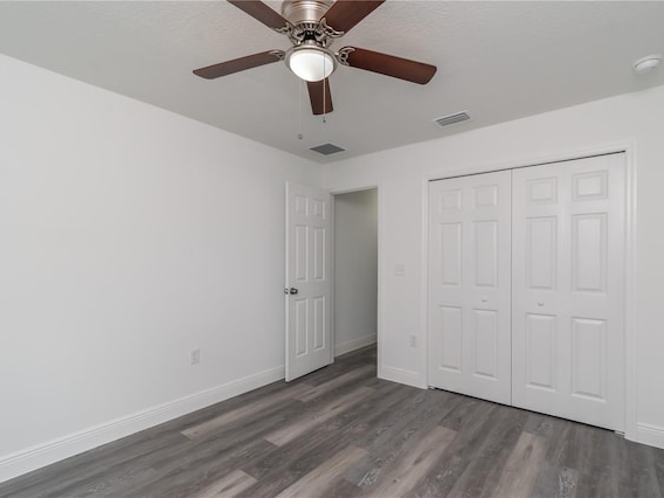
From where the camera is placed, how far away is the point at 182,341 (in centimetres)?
303

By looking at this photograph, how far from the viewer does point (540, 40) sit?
1853mm

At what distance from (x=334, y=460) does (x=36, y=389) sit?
1.93 meters

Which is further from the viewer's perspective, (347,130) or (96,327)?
(347,130)

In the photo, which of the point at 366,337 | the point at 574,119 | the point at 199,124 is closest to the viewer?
the point at 574,119

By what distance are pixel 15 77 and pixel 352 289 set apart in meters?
3.90

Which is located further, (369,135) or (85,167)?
(369,135)

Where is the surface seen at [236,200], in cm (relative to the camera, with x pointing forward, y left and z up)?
(348, 93, 47)

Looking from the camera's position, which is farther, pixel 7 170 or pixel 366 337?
pixel 366 337

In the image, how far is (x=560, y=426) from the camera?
2.63 metres

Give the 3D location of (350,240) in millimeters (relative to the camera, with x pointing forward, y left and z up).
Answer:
(4997, -267, 123)

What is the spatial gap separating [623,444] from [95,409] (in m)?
3.68

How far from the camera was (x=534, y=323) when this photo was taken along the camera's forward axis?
2885 mm

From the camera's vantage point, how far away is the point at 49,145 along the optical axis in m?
2.37

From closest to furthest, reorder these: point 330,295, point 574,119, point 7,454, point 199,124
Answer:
point 7,454, point 574,119, point 199,124, point 330,295

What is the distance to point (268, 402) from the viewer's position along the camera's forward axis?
10.5 feet

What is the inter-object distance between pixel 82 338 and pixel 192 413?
1.09 metres

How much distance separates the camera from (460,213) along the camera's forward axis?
130 inches

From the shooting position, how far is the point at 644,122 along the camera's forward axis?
2.38 meters

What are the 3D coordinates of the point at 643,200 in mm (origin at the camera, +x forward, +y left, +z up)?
(2380, -2210, 343)

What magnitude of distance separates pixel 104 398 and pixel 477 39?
3.32 metres

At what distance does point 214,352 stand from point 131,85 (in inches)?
88.0

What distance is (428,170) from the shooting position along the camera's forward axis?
11.5 ft
